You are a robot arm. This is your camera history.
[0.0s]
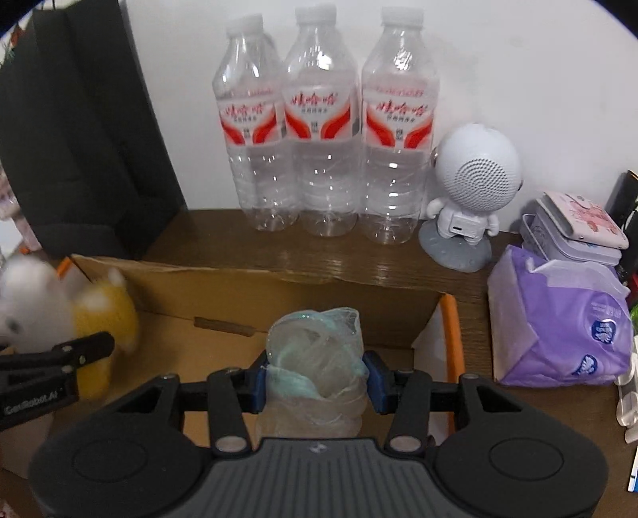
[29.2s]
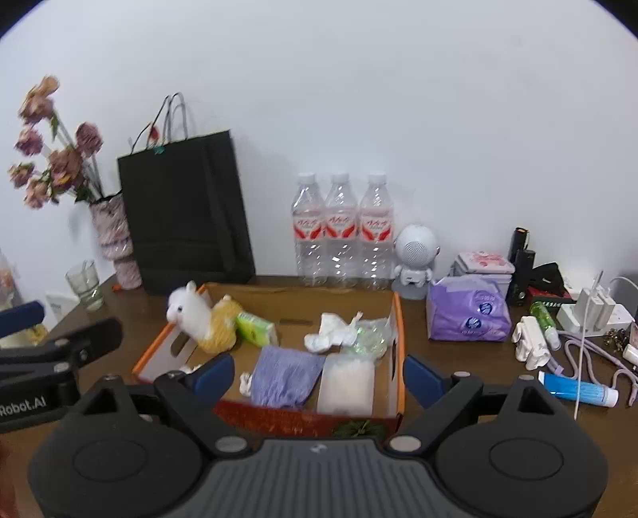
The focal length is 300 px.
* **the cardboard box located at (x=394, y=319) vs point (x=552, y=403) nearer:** Point (x=552, y=403).
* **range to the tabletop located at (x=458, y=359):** 40 centimeters.
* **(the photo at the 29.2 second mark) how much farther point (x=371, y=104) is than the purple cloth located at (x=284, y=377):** 9 centimeters.
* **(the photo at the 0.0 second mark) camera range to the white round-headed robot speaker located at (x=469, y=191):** 21 centimeters.
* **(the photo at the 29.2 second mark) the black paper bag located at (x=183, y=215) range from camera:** 50 centimeters.
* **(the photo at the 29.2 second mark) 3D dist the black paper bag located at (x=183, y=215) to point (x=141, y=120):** 30 centimeters.
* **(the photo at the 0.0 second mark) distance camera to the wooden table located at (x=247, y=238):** 31 centimeters.
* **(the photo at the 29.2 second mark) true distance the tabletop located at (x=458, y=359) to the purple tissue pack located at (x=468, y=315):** 7 centimeters.
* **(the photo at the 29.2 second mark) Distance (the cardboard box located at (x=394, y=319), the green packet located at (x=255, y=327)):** 20 centimeters.
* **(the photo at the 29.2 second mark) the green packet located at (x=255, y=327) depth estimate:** 42 centimeters.
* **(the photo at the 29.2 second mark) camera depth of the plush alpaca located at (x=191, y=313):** 39 centimeters.
